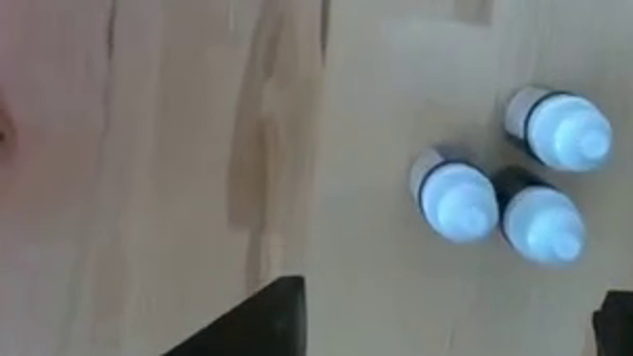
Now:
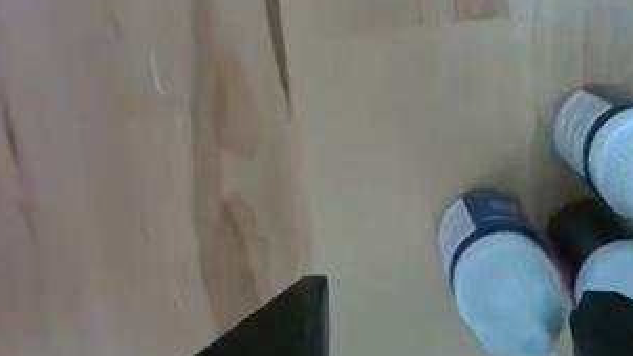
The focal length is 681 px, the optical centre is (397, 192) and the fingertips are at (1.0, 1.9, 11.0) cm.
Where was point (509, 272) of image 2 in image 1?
[461, 191]
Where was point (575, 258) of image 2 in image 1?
[509, 192]
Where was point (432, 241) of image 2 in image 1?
[407, 173]
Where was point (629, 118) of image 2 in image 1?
[558, 99]
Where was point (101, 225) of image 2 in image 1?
[162, 117]
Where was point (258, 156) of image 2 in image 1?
[291, 88]
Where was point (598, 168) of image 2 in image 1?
[532, 130]
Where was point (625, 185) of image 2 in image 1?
[547, 140]
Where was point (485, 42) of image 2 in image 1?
[470, 41]
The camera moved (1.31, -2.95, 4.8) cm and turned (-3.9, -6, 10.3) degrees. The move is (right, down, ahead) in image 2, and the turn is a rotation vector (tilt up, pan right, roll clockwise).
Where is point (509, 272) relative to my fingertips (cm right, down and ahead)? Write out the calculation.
In image 1: (461, 191)
Lens distortion: small
Corrected for the turn = (461, 191) rotated by (3.9, 6, -10.3) degrees = (528, 126)
Disparity in y = 126 − 272 = -146 px
Pixels from centre = 126 − 192 = -66 px
Depth = (focal length × move down − pixels from centre × move ahead) / disparity = (681 × (-2.95) − (-66) × 4.8) / (-146) = (-2008.95 − (-316.8)) / (-146) = -1692.15 / (-146) = 11.6 cm
Right of the camera = (x − centre x) × depth / focal length = (509 − 397) × 11.6 / 681 = 1.9 cm
Down from the camera = (y − centre y) × depth / focal length = (272 − 192) × 11.6 / 681 = 1.4 cm
Offset = (right, down, depth) − fingertips = (1.9, 1.4, 11.6) − (1.0, 1.9, 11.0) = (0.9, -0.5, 0.6) cm
Between the fingers? maybe
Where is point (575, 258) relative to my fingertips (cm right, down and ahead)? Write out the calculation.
In image 1: (509, 192)
Lens distortion: small
Corrected for the turn = (509, 192) rotated by (3.9, 6, -10.3) degrees = (578, 118)
Disparity in y = 118 − 258 = -140 px
Pixels from centre = 118 − 192 = -74 px
Depth = (focal length × move down − pixels from centre × move ahead) / disparity = (681 × (-2.95) − (-74) × 4.8) / (-140) = (-2008.95 − (-355.2)) / (-140) = -1653.75 / (-140) = 11.8 cm
Right of the camera = (x − centre x) × depth / focal length = (575 − 397) × 11.8 / 681 = 3.1 cm
Down from the camera = (y − centre y) × depth / focal length = (258 − 192) × 11.8 / 681 = 1.1 cm
Offset = (right, down, depth) − fingertips = (3.1, 1.1, 11.8) − (1.0, 1.9, 11.0) = (2.1, -0.8, 0.8) cm
Between the fingers? maybe
